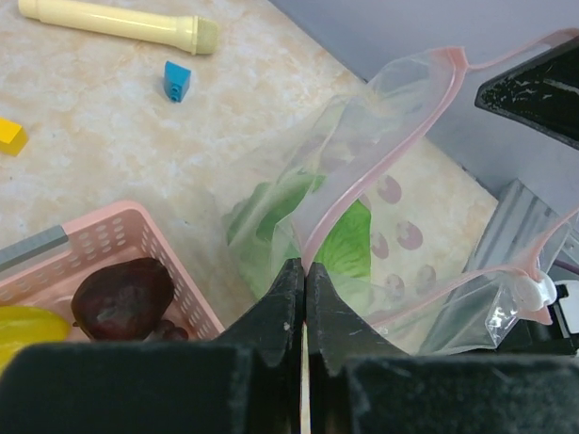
What is the distance between pixel (348, 323) and pixel (64, 152), measured point to point? Measure in mm. Number only.
Answer: 457
Distance of pixel (128, 280) from the lens? Measure in mm. Number only.
Answer: 348
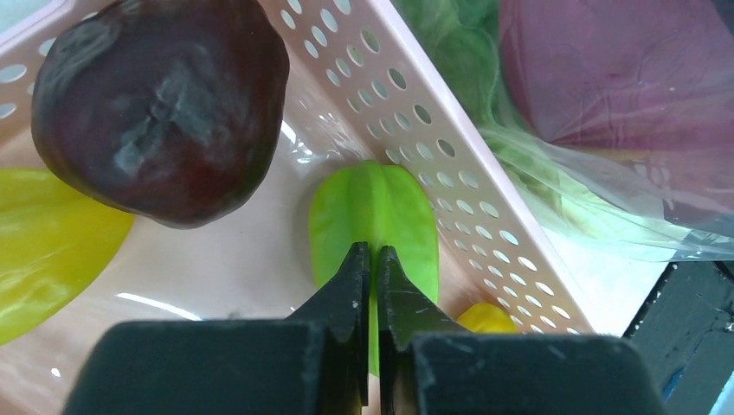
What is the distance between pixel (552, 71) and pixel (155, 279), measured point to point? Measure in mm. Number only.
Answer: 178
Distance of pixel (590, 105) from the lens? Measure in mm. Number only.
Answer: 98
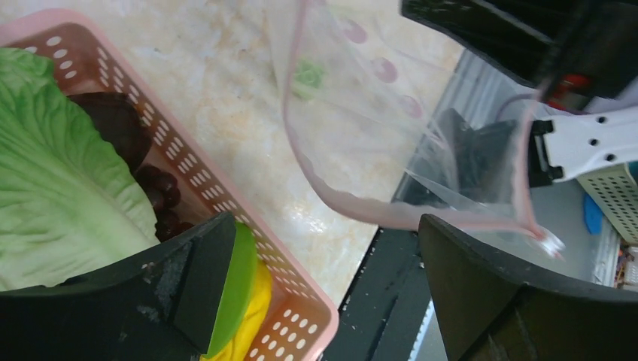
What is the distance between pixel (77, 159) and pixel (496, 333), measured point to point? Measure in mm. Number only.
Answer: 192
Distance of pixel (162, 115) from the lens? Measure in mm. Number only.
Answer: 218
